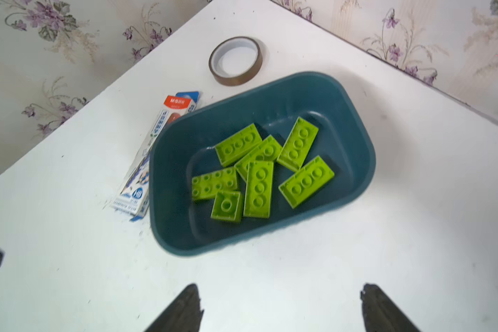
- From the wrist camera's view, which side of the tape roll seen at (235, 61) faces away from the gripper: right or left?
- left
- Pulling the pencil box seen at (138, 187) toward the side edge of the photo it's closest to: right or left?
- left
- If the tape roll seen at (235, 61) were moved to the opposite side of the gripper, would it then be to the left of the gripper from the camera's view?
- no
